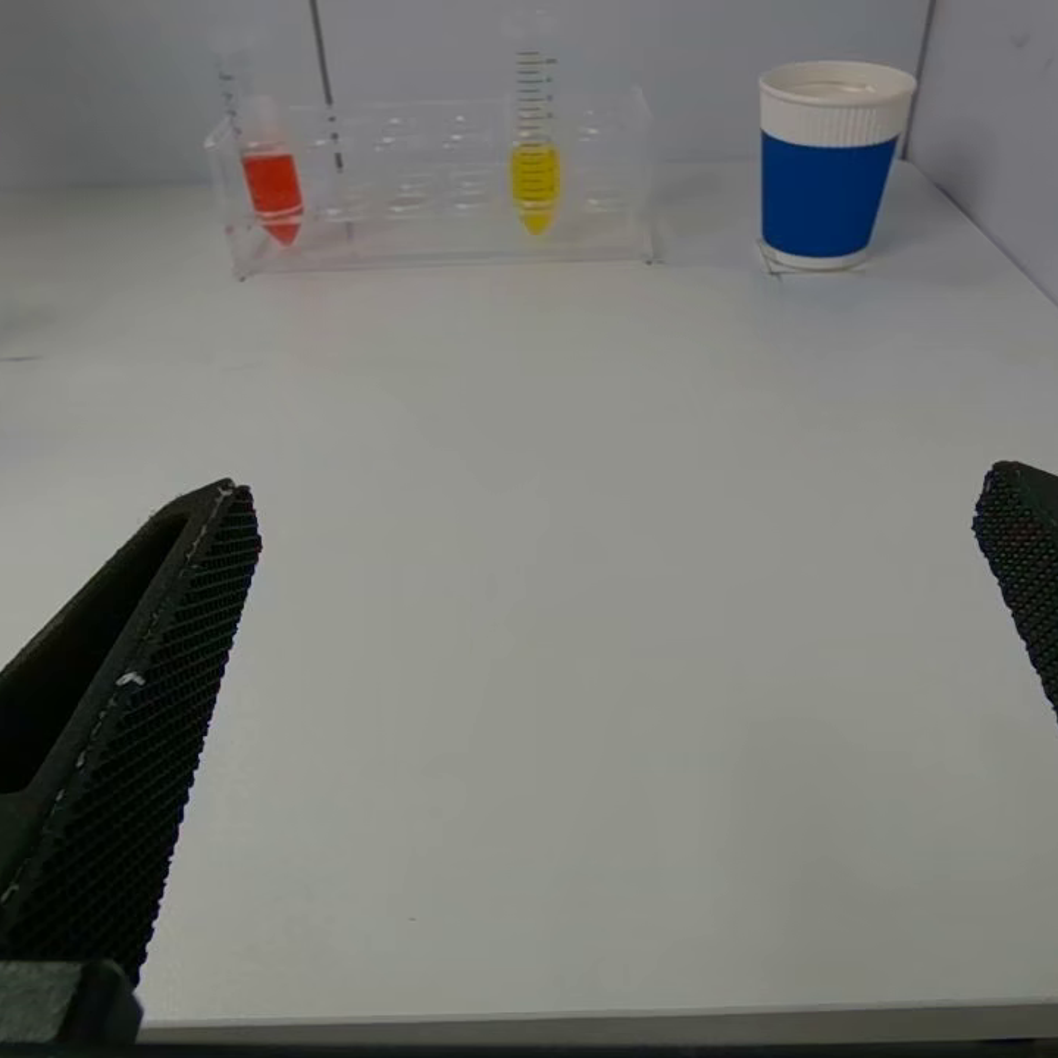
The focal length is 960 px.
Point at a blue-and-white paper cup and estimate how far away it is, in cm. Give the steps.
Position in the image: (833, 105)
Opposite edges: (838, 60), (838, 268)
Span in pixels = 268 - 60 = 208 px
Actual span ≈ 10.7 cm
Depth = focal length × actual span / span in pixels = 960 × 10.7 / 208 = 49.4 cm
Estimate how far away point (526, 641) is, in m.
0.303
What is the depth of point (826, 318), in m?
0.473
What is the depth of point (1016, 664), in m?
0.287
